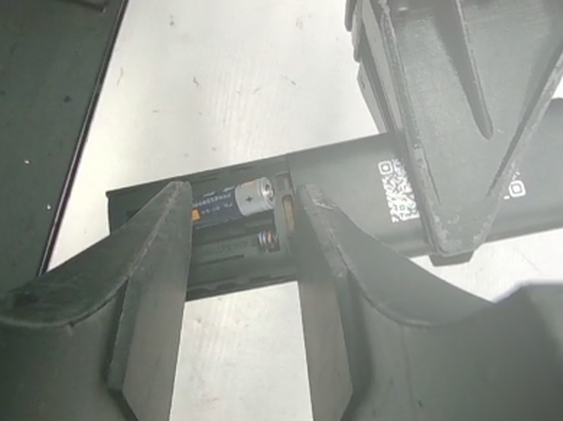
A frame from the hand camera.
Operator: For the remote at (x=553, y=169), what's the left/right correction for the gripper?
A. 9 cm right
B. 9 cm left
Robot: A
